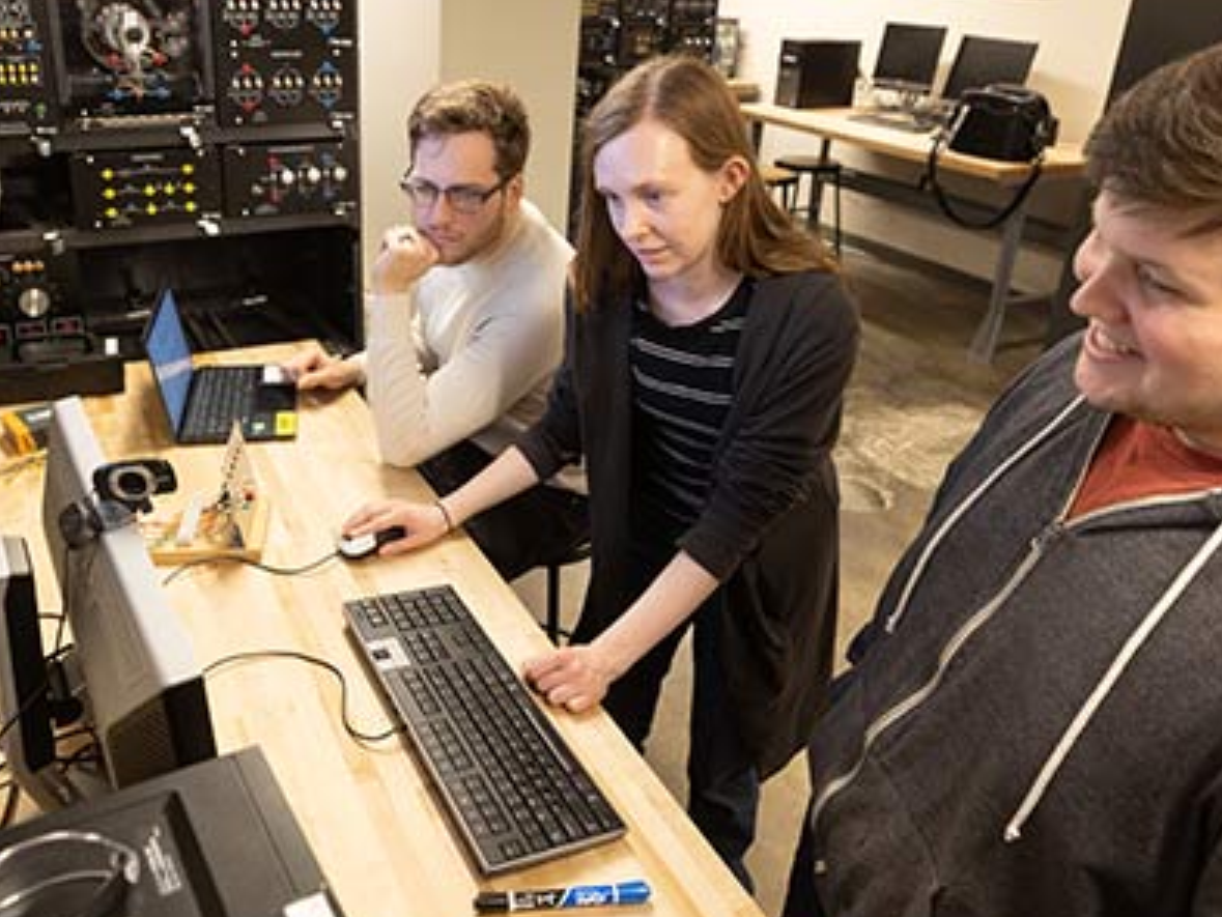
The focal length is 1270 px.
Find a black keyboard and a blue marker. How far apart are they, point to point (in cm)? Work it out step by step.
Black keyboard: at (480, 732), depth ≈ 125.3 cm
Blue marker: at (561, 896), depth ≈ 108.7 cm
Gap across the image ≈ 11.7 cm
Depth gap = 125.3 - 108.7 = 16.6 cm
Total distance = √(gap across the image² + depth gap²) = √(11.7² + 16.6²) = 20.3 cm
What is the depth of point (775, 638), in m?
1.640
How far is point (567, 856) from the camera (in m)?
1.133
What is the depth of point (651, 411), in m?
1.650
